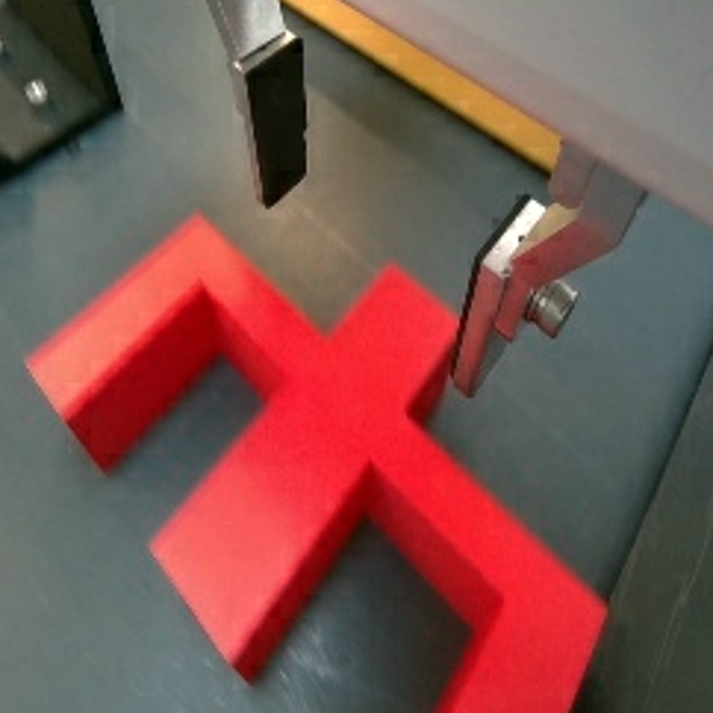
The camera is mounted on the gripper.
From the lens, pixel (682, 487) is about 14.4 centimeters away.
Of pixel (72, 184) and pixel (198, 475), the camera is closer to pixel (198, 475).
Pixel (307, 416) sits 13.2 centimeters from the camera.
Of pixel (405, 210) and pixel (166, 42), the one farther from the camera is pixel (166, 42).
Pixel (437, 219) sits 21.3 centimeters from the camera.
